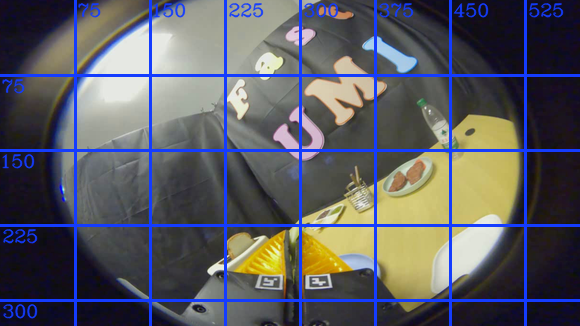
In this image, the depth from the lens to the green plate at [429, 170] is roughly 33.1 centimetres.
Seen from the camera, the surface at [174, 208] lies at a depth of 71.1 centimetres.
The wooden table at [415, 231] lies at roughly 22.2 centimetres from the camera.
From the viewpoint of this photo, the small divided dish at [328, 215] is 64.5 centimetres away.
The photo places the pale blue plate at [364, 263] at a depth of 23.1 centimetres.
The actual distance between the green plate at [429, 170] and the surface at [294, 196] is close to 86.4 centimetres.
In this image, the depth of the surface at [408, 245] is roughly 20.5 centimetres.
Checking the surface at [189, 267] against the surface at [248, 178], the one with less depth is the surface at [189, 267].
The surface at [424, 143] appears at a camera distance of 54.9 centimetres.
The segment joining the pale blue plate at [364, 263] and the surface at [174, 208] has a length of 97.7 centimetres.
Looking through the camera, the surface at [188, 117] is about 118.9 centimetres away.
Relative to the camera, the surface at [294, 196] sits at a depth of 106.0 centimetres.
